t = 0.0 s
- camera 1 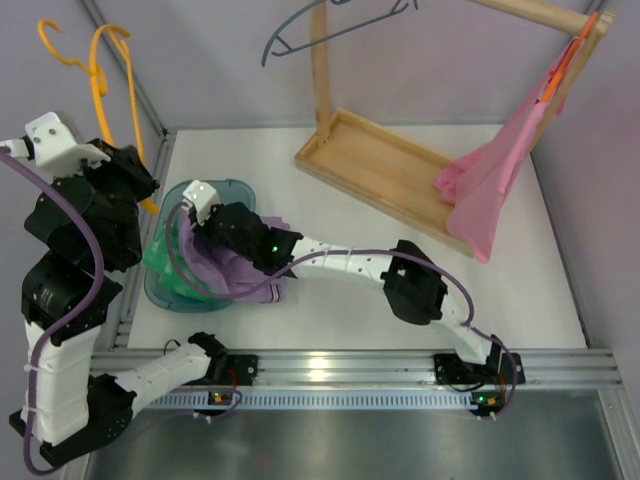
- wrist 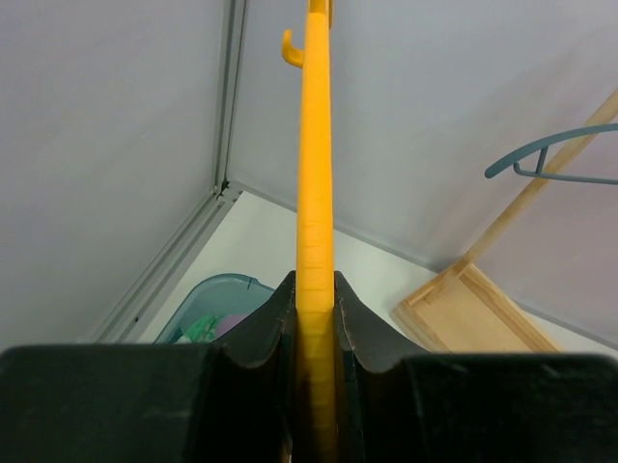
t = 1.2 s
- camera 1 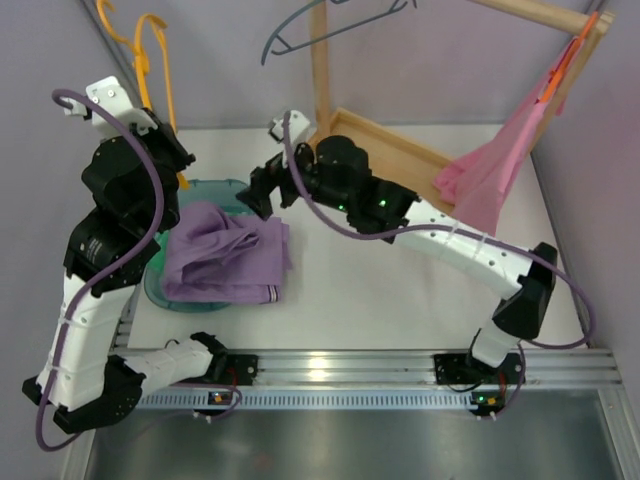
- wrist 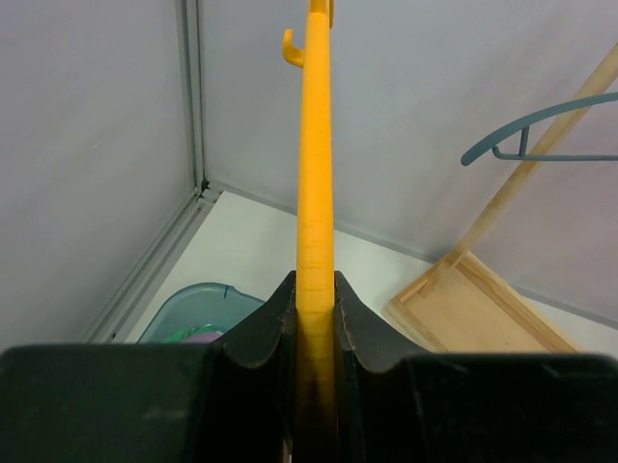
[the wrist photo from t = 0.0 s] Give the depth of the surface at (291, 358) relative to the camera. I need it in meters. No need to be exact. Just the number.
0.09

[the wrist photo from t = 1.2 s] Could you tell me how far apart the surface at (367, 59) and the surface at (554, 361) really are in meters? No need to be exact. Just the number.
0.61

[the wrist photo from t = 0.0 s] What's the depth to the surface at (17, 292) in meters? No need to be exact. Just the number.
0.43

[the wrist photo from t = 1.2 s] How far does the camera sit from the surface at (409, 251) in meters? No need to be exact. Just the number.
0.83

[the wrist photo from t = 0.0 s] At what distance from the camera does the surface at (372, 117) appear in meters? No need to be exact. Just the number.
0.69

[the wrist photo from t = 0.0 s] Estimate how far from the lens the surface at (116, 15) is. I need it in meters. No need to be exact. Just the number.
0.40

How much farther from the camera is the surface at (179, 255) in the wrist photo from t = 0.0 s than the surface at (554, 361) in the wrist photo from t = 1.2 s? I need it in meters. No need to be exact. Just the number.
0.73

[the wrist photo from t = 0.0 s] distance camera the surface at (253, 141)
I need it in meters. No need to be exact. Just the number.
0.81

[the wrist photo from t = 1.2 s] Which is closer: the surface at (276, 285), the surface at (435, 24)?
surface at (435, 24)

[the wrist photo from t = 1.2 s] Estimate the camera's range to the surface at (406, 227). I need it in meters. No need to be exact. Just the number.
0.81

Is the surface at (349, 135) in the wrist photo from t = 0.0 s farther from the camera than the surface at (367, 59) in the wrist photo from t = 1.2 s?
Yep

